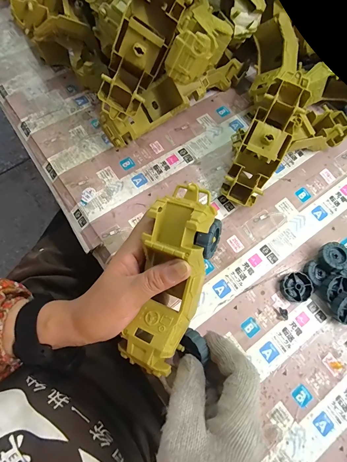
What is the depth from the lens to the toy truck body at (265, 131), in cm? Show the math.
Opposite edges: (292, 73), (227, 199)
Physical span across the line of sight ≈ 19.6 cm
Apparent span = sqrt((292 - 227)^2 + (199 - 73)^2) = 142 px
Focal length ≈ 260 px
Depth = focal length * physical span / apparent span = 260 * 19.6 / 142 = 35.9 cm
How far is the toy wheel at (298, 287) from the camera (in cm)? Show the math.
Opposite edges: (279, 287), (313, 287)
Physical span across the line of sight ≈ 4.6 cm
Apparent span = 313 - 279 = 34 px
Depth = focal length * physical span / apparent span = 260 * 4.6 / 34 = 35.2 cm
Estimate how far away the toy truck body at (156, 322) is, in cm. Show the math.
Opposite edges: (194, 183), (136, 365)
Physical span across the line of sight ≈ 17.3 cm
Apparent span = sqrt((194 - 136)^2 + (365 - 183)^2) = 191 px
Depth = focal length * physical span / apparent span = 260 * 17.3 / 191 = 23.5 cm
